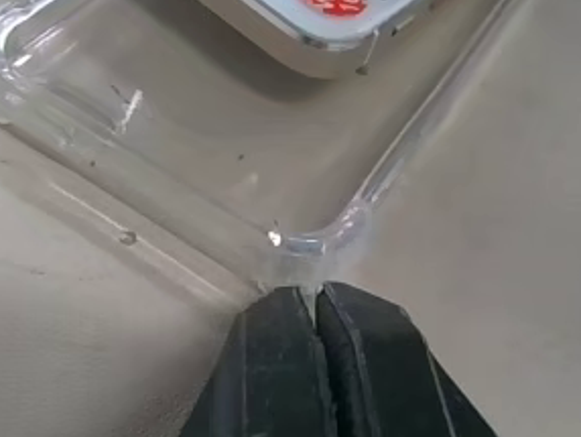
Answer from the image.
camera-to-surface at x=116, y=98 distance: 11.8 cm
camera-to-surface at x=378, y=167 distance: 12.0 cm
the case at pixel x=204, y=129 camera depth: 11.8 cm
